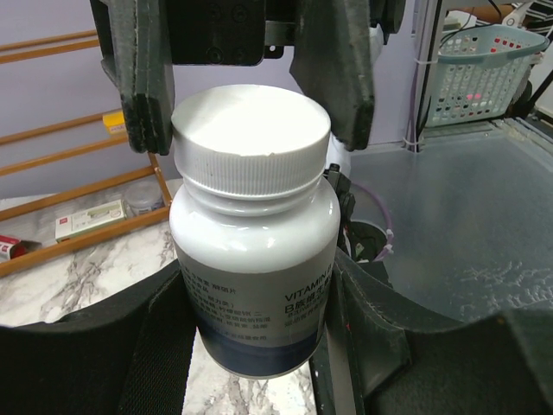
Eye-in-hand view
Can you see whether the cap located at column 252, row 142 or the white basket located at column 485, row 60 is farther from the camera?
white basket
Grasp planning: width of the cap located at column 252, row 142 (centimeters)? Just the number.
3.5
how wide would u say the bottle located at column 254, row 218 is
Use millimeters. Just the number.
45
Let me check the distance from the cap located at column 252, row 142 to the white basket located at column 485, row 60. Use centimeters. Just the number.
82.8
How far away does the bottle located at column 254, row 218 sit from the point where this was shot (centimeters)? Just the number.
8.2
